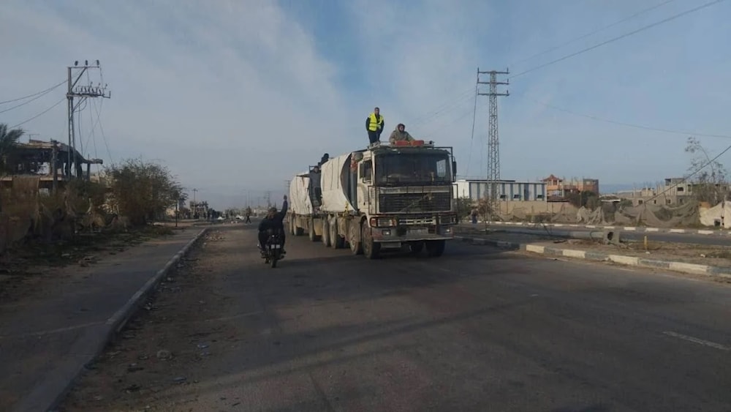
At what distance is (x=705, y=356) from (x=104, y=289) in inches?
425

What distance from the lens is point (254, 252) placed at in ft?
78.9

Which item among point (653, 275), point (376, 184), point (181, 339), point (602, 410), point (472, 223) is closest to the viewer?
point (602, 410)

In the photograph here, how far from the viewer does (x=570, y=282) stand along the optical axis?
12.8 metres

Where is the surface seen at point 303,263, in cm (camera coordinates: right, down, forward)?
(-187, 173, 1852)

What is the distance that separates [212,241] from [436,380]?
29462mm

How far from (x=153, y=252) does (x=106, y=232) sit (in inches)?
514

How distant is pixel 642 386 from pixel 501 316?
140 inches

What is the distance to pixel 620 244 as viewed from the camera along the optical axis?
21312mm

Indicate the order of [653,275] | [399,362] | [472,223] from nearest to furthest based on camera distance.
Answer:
[399,362]
[653,275]
[472,223]

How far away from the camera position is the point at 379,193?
682 inches

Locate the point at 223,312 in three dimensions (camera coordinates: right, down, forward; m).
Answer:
(-2.40, 1.79, 10.31)

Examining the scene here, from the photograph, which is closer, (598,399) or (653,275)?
(598,399)

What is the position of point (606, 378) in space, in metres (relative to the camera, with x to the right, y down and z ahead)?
(2.31, 1.65, 5.86)

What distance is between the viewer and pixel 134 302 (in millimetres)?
10602

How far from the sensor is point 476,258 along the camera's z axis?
61.7ft

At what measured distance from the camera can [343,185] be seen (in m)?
20.3

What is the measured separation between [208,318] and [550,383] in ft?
19.1

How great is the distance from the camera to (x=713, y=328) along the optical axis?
795 cm

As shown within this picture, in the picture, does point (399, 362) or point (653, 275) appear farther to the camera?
point (653, 275)

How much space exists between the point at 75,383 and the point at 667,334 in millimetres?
6853

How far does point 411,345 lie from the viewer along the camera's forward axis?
7492 mm

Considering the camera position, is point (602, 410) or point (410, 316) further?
point (410, 316)
